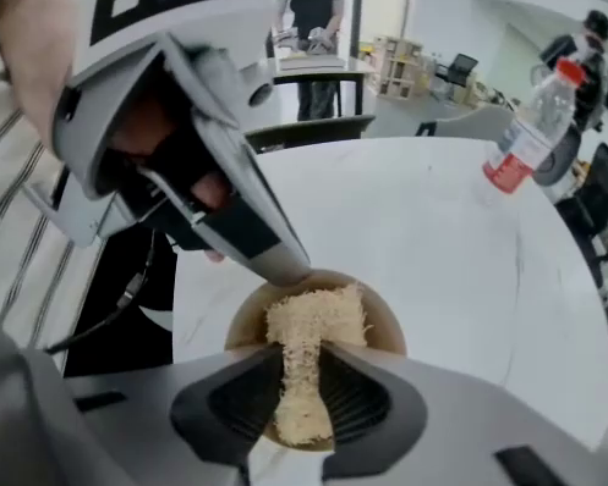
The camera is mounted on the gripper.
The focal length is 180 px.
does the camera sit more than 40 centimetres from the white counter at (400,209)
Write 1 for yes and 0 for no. 0
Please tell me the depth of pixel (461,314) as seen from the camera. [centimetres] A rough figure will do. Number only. 14
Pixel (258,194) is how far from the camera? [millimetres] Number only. 68
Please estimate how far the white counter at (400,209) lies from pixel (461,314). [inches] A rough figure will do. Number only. 5
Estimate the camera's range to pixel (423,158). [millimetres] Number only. 266
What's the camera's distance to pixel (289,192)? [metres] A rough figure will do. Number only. 0.24
